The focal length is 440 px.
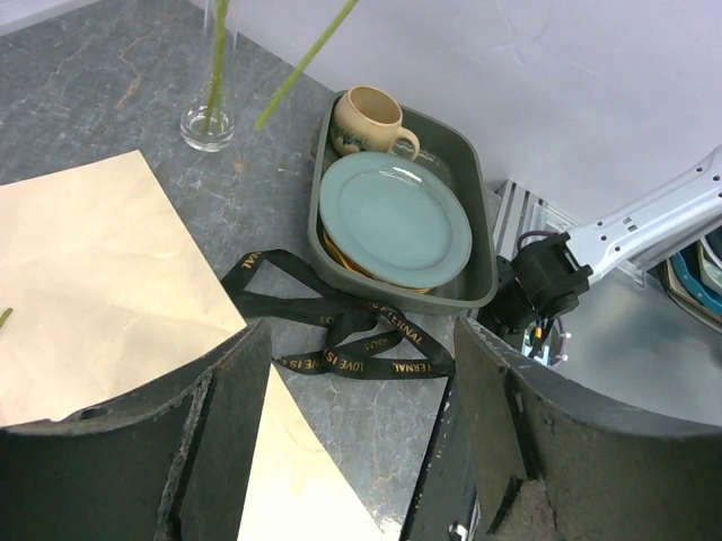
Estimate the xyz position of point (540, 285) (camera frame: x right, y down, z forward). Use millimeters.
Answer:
(200, 15, 509)

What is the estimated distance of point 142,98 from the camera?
0.592 meters

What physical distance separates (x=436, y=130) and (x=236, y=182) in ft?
1.124

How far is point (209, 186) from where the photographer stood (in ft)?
1.826

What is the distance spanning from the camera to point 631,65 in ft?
2.076

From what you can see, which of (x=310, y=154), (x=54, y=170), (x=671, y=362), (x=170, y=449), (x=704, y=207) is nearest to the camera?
(x=170, y=449)

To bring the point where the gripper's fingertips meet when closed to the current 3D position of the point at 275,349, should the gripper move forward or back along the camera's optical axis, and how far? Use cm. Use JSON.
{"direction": "forward", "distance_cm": 32.5}

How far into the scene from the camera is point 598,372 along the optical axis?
637mm

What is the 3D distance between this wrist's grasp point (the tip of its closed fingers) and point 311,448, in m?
0.326

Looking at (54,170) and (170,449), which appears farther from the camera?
(54,170)

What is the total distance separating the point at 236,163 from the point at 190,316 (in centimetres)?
23.6

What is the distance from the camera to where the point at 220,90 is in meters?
0.537

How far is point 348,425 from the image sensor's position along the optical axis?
0.460m

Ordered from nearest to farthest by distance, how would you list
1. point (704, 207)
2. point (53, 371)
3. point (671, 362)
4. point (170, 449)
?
point (170, 449)
point (53, 371)
point (704, 207)
point (671, 362)

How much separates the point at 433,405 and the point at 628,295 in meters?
0.473

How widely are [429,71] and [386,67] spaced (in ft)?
0.246

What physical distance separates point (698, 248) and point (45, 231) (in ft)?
3.195

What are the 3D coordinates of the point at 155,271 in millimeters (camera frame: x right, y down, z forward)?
(-225, -2, 467)

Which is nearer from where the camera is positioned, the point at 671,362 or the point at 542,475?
the point at 542,475

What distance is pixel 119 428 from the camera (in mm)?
61

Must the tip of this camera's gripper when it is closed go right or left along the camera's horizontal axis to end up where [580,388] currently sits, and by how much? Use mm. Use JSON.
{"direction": "right", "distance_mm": 45}

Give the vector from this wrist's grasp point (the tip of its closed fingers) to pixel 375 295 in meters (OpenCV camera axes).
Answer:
(0.011, 0.008, 0.365)

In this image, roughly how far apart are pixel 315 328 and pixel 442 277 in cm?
17.4

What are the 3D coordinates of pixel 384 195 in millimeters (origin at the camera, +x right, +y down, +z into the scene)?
(23, -107, 615)

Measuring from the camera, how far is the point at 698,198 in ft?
1.488

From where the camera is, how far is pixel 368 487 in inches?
17.08
